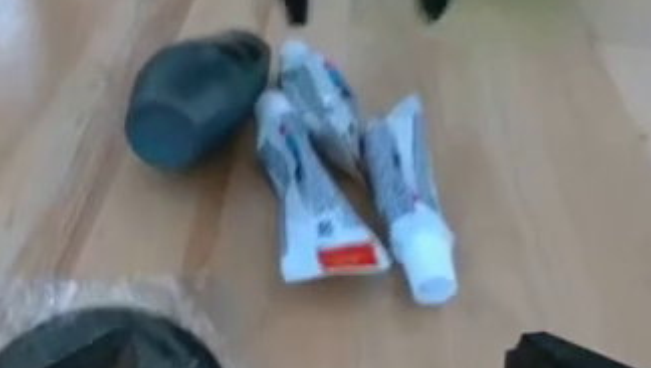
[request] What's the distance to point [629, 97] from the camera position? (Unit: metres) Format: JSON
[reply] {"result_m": 0.35}
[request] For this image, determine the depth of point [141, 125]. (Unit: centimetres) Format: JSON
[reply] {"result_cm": 24}
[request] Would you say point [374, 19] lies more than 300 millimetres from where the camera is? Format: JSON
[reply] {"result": true}
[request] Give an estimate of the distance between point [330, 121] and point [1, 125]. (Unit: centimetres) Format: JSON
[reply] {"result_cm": 14}
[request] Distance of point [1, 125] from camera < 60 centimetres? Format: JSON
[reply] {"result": true}
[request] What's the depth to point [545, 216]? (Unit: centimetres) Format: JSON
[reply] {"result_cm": 27}
